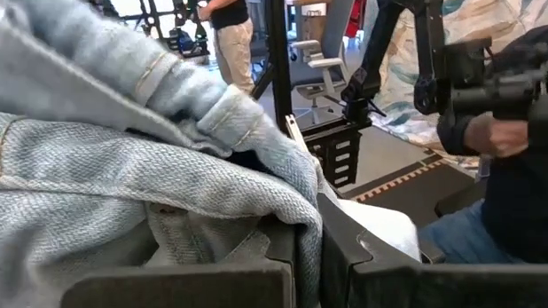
Which sits in front relative to the camera, the spot at (151, 248) or the spot at (343, 76)?

spot at (151, 248)

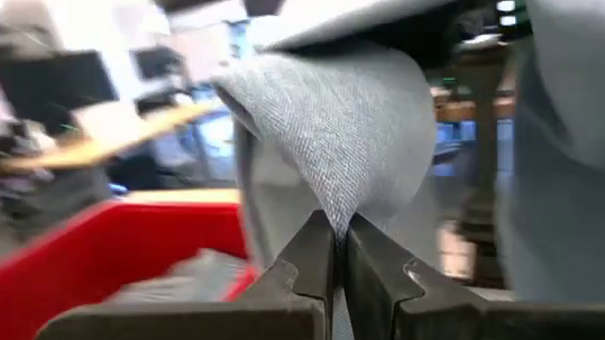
Which sits in front relative to the camera, the spot at (63, 218) or the spot at (419, 281)?

spot at (419, 281)

